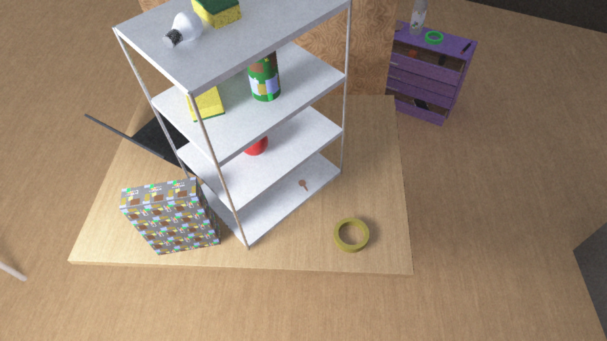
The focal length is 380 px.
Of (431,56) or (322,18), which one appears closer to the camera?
(322,18)

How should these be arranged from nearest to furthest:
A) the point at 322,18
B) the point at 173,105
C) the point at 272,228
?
1. the point at 322,18
2. the point at 173,105
3. the point at 272,228

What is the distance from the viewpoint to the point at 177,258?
3.659ft

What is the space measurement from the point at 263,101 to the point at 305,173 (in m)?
0.408

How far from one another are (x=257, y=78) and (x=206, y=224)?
42.6 centimetres

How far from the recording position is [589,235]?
6.591ft

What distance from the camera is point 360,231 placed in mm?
1139

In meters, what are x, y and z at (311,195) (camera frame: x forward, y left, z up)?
(1.213, -0.027, -0.080)

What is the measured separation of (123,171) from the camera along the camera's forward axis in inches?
51.91

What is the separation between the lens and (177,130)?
1405mm

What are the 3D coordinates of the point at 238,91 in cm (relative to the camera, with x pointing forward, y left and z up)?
(92.6, 15.7, 19.0)

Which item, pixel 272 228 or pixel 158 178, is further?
pixel 158 178

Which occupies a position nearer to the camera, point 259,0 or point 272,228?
point 259,0

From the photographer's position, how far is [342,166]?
1.235m

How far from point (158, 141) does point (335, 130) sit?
0.671 m

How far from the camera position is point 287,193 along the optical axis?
1.213 meters

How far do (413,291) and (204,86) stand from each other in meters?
1.592

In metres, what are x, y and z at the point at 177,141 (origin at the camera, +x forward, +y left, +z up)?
(1.371, 0.451, 0.103)

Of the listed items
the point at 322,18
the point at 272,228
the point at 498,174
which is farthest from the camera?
the point at 498,174

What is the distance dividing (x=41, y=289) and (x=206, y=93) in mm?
1755

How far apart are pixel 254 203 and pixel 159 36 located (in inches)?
23.46

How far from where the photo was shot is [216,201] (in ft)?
3.960

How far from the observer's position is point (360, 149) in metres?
1.326
